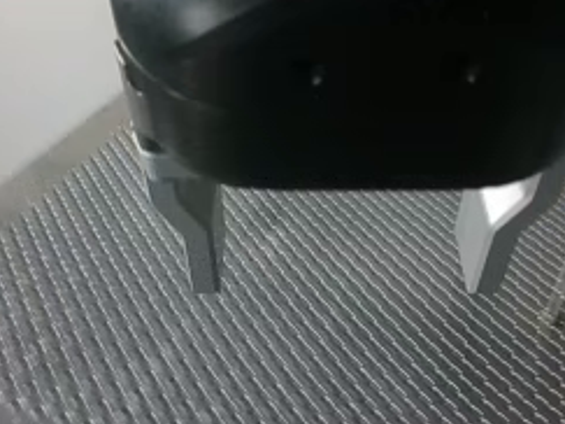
In camera coordinates, the spot at x=119, y=99 has a depth of 98.3 centimetres.
The distance of the spot at x=45, y=378 from the spot at x=119, y=338 is about 6.8 centimetres.
Between the spot at x=3, y=192 and the spot at x=45, y=378, the object deeper in the scene is the spot at x=3, y=192.
